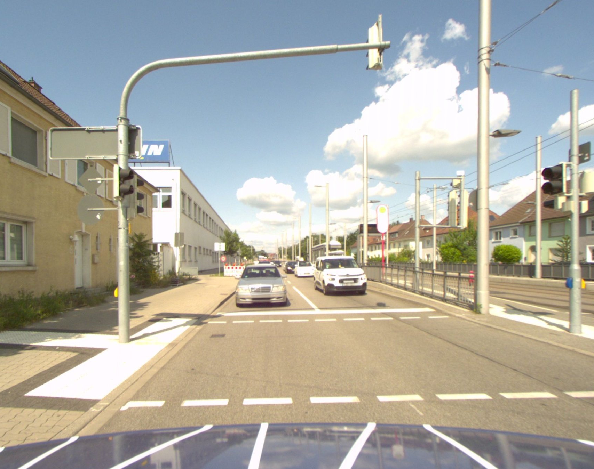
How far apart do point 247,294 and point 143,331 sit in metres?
3.75

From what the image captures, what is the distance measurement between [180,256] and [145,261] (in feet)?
41.2

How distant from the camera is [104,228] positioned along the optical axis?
13040 mm

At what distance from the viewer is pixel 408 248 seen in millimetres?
68312

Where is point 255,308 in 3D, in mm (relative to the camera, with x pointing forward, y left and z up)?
(10854, 1499, -2608)

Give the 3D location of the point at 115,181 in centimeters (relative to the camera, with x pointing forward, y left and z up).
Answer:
(531, 317, 91)

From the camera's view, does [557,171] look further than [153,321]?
No

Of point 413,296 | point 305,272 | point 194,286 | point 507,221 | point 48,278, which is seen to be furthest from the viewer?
point 507,221

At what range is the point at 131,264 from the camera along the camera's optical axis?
1603 cm

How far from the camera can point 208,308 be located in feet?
33.5

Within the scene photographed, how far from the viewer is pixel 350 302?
11.9 m

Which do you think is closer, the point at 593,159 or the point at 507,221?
the point at 593,159

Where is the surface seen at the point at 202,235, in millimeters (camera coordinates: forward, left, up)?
(39641, 12272, -159)

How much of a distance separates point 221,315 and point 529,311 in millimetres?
8667

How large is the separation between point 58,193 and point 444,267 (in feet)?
101

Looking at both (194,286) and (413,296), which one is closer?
(413,296)

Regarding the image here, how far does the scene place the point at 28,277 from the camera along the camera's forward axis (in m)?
8.33

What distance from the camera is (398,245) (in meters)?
68.9

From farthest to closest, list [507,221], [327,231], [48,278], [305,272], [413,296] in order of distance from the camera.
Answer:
[507,221]
[327,231]
[305,272]
[413,296]
[48,278]

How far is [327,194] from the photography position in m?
31.8

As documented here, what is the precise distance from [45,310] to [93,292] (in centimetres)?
403

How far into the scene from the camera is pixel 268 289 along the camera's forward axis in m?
10.5

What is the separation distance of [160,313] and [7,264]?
14.1 feet
